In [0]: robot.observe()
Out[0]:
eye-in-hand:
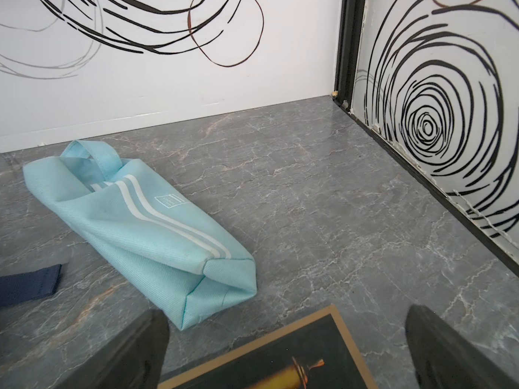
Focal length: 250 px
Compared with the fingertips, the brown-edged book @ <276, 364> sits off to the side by 0.5cm left.
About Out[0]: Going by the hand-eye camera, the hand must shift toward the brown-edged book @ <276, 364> down.
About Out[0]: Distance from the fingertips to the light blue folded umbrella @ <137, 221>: 14.4cm.
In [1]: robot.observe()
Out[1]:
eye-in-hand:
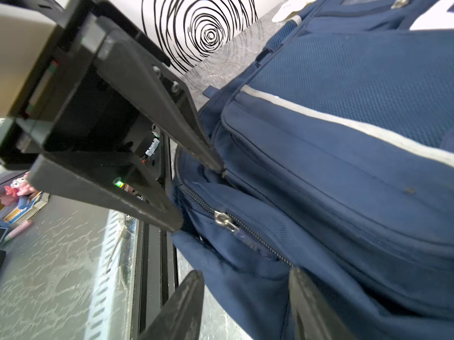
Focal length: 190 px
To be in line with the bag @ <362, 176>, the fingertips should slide 6.3cm right.
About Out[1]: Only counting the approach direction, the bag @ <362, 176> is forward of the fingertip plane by 2.5cm.
